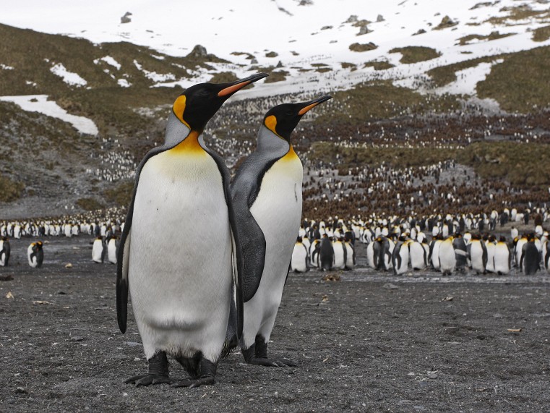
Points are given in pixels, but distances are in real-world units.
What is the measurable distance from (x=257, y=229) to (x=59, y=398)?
152cm

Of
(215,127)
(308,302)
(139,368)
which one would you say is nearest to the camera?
(139,368)

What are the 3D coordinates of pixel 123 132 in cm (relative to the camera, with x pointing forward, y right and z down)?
(5927, -1507, -736)

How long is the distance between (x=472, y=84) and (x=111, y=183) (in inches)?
1792

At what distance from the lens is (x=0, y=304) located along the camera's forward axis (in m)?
6.87

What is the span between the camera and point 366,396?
123 inches

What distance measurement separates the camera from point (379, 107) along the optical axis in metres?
66.3

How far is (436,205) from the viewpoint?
32.2m

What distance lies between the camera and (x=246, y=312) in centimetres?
394

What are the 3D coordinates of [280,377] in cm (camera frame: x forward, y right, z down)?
(358, 3, 103)

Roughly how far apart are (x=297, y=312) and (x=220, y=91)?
4392 mm

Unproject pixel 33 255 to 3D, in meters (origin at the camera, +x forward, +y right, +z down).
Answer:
(15.33, -6.23, 1.27)

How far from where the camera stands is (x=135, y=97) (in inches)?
2815

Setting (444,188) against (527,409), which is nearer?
(527,409)

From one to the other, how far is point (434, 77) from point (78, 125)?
42.9 metres

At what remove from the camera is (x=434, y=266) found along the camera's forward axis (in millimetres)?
14199

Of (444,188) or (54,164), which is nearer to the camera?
(444,188)

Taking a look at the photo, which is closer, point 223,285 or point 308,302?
point 223,285

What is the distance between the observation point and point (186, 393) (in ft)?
10.1

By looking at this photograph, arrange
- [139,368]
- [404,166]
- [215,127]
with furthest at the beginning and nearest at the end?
[215,127]
[404,166]
[139,368]

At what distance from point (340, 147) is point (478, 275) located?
34565 mm

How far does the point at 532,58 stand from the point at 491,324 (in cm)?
7589

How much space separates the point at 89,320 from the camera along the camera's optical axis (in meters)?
6.01
